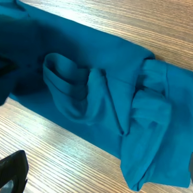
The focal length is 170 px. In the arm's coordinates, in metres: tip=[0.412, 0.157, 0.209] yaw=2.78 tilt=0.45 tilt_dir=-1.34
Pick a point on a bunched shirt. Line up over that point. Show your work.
Bunched shirt: pixel (103, 91)
Spot straight below the gripper: (143, 112)
Error right in the image ≈ -0.060 m
Error up in the image ≈ 0.032 m
Image right, in the arm's axes = (cos(yaw), sin(yaw)) = (cos(2.78), sin(2.78)) = (-0.935, 0.354)
Image up, in the arm's axes = (-sin(yaw), cos(yaw)) = (-0.354, -0.935)
Move = error right × image right + error up × image up = -0.060 × (-0.935, 0.354) + 0.032 × (-0.354, -0.935) = (0.045, -0.051) m
New position = tip + move = (0.412, 0.157) + (0.045, -0.051) = (0.457, 0.106) m
Distance to move = √(0.045² + (-0.051)²) = 0.068 m
Lined up to begin with (within 0.02 m)? 0.068 ≥ 0.02, so no
